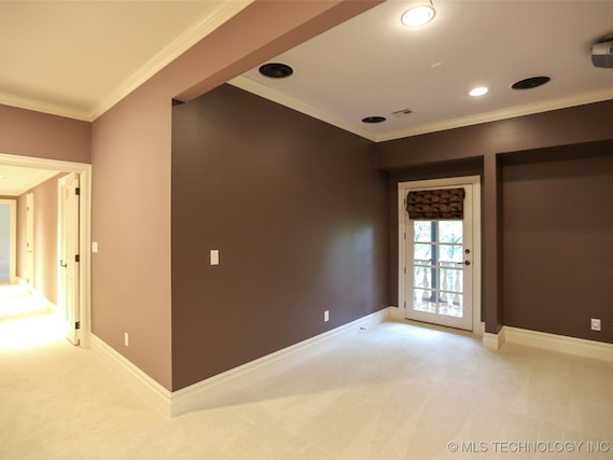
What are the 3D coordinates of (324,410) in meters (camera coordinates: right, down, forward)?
(0.14, 1.41, 2.53)

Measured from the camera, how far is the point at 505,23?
216 centimetres

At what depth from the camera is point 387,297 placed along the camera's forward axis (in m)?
5.11

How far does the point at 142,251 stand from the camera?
109 inches

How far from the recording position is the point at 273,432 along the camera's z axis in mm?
2259

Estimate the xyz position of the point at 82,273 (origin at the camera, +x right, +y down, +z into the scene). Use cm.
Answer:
(-262, 50, 374)

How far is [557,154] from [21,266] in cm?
1113

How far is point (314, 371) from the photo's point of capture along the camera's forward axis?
10.6 feet

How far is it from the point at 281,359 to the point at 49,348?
2.84 meters

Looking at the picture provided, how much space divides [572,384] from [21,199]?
1125 centimetres

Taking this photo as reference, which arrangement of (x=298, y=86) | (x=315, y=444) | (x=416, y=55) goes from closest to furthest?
(x=315, y=444) < (x=416, y=55) < (x=298, y=86)

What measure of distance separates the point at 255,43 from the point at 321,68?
1.15 meters

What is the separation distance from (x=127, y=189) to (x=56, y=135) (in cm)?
128

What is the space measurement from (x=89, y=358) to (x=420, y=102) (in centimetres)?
454

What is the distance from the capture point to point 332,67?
2.75 m

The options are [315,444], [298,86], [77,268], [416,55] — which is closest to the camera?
[315,444]

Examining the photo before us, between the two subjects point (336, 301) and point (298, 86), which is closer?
point (298, 86)

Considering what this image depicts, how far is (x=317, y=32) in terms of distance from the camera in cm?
163

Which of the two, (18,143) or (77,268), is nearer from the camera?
(18,143)

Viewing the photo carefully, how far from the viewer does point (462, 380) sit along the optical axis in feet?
10.0

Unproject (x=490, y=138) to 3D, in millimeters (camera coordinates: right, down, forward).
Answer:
(2193, -1091, 3921)

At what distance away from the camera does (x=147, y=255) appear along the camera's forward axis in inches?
107

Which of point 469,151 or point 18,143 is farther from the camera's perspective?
point 469,151
